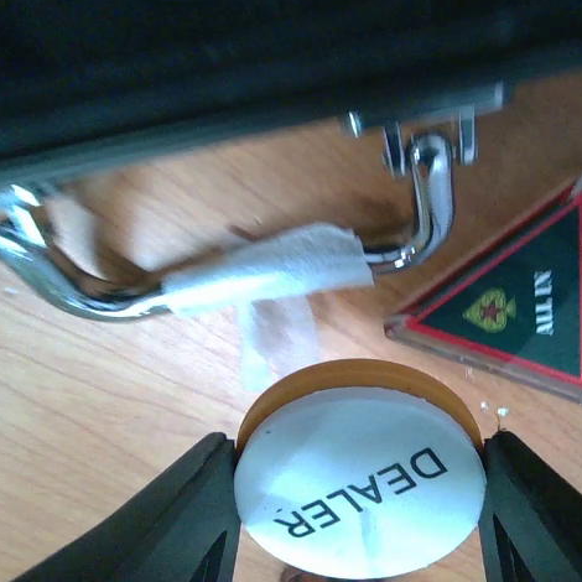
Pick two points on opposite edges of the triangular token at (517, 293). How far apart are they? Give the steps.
Real span ≈ 5.1 cm
Edges: (492, 370), (550, 198)
Apparent span = √((550 − 492)² + (370 − 198)²) = 182 px
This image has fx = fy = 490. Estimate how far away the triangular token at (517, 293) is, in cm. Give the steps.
Distance = focal length × real span / apparent span = 490 × 5.1 / 182 = 13.7 cm
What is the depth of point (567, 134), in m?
0.120
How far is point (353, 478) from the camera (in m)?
0.087
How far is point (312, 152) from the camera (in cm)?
12.2
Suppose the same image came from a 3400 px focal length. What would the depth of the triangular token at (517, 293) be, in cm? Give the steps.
Distance = focal length × real span / apparent span = 3400 × 5.1 / 182 = 95.3 cm
